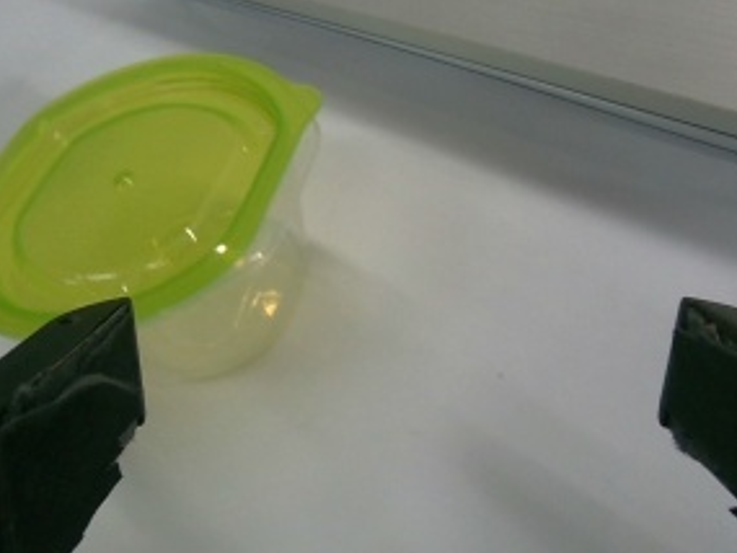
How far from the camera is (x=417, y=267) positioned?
192mm

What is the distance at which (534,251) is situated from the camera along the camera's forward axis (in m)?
0.186

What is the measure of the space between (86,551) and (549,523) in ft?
0.429

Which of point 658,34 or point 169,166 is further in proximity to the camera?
point 658,34

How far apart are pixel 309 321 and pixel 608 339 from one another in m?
0.093

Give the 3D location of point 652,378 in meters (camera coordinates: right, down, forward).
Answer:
(0.077, 0.028, 0.155)

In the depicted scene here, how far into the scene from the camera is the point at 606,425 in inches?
5.91

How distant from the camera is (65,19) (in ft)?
1.170

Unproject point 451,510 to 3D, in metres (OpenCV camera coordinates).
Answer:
(0.022, 0.061, 0.146)

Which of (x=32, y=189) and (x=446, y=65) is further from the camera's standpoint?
(x=446, y=65)

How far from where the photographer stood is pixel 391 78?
0.252 m

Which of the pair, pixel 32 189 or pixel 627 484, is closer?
pixel 627 484

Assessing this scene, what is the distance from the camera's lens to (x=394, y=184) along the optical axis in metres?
0.216

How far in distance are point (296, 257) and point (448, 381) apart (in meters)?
0.074

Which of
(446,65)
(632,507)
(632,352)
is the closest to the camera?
(632,507)

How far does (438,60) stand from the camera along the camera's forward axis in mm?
251

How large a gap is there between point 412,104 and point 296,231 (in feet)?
0.252

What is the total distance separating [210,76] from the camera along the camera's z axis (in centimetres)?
17.7

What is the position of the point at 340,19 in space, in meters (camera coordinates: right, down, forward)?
(-0.014, -0.122, 0.268)

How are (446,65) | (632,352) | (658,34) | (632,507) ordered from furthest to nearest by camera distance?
(446,65) > (658,34) > (632,352) > (632,507)

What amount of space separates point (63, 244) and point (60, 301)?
0.067 ft

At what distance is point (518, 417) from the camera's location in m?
0.156

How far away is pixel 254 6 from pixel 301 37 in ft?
0.149
